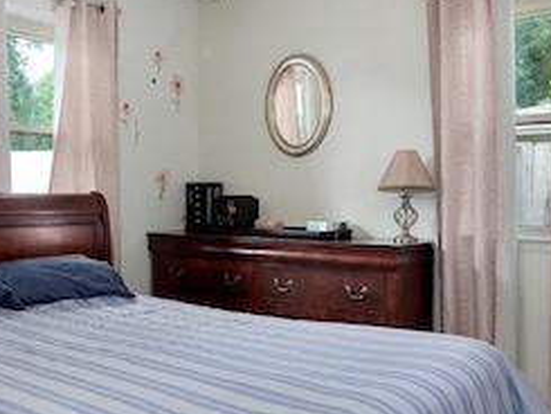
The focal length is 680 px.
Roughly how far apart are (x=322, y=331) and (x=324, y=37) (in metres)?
2.25

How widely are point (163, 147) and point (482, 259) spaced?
2.11 m

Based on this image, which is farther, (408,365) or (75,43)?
(75,43)

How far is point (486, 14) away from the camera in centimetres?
358

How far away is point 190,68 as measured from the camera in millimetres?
4719

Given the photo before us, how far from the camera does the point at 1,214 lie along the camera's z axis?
3214mm

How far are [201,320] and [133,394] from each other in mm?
1031

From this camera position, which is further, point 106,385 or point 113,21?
point 113,21

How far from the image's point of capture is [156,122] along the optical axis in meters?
4.45

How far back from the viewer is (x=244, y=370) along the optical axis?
6.57 feet

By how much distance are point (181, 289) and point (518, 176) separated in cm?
201

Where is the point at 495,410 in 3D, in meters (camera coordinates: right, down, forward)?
(0.65, 0.61, 2.19)

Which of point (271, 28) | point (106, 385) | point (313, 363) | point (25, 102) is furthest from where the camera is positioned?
point (271, 28)

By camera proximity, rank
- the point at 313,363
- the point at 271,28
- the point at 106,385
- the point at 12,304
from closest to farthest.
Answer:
the point at 106,385
the point at 313,363
the point at 12,304
the point at 271,28

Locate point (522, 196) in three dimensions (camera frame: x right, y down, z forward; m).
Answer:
(1.25, -0.06, 3.74)

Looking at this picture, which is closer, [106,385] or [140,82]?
[106,385]

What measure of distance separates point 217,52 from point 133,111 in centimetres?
80

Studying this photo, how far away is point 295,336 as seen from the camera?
247 centimetres

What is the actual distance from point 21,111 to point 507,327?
2.79 meters

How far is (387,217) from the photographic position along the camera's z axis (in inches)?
158

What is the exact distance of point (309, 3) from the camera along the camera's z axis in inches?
168

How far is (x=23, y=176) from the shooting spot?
3.68 meters

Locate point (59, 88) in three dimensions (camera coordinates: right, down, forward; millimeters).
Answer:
(-1241, -675, 3725)
